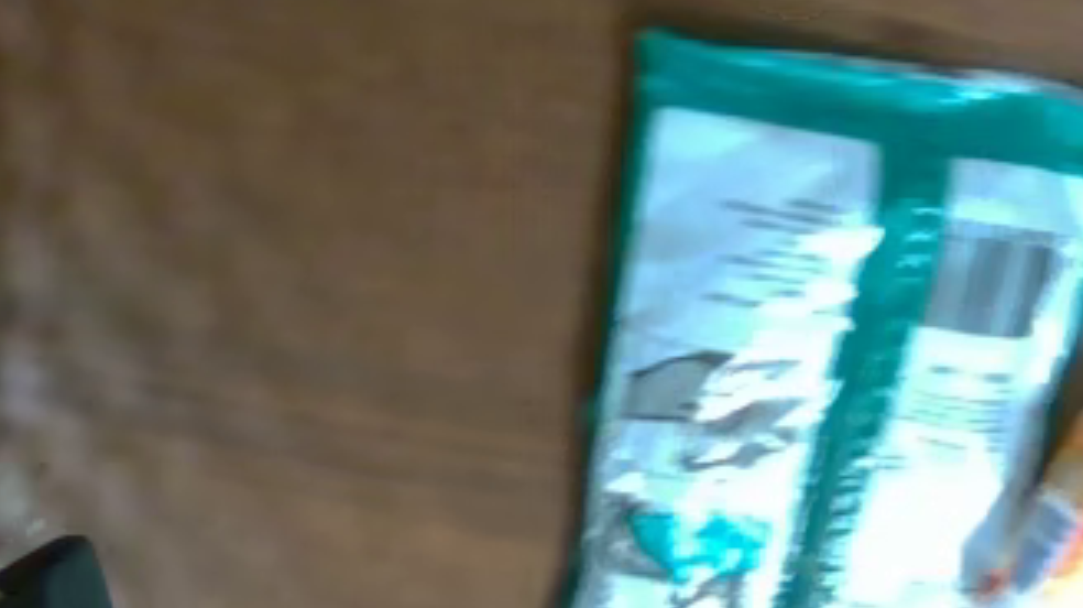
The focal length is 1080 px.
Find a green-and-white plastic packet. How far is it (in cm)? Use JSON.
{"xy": [873, 209], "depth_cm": 28.1}
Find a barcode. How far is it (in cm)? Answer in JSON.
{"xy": [998, 262], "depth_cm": 28.7}
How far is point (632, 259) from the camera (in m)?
0.285
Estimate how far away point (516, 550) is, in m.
0.323
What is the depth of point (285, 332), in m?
0.306
